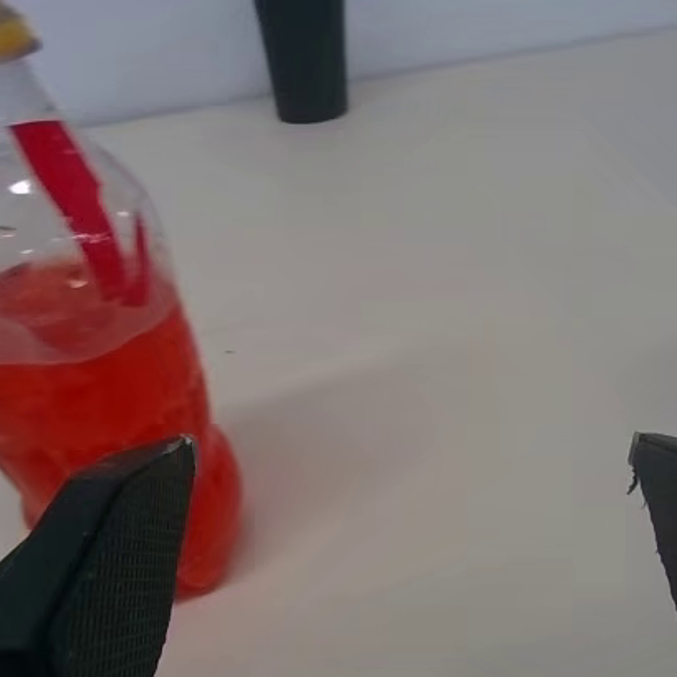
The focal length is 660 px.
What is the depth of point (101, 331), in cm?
14.4
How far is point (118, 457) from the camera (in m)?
0.088
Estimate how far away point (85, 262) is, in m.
0.139
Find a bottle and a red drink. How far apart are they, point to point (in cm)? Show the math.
Bottle: at (113, 368), depth ≈ 14.9 cm
Red drink: at (65, 376), depth ≈ 14.5 cm
Difference in the image plane ≈ 0.9 cm
Depth difference = 14.9 − 14.5 = 0.4 cm
Straight-line distance = √(difference in the image plane² + depth difference²) = √(0.9² + 0.4²) = 1.0 cm
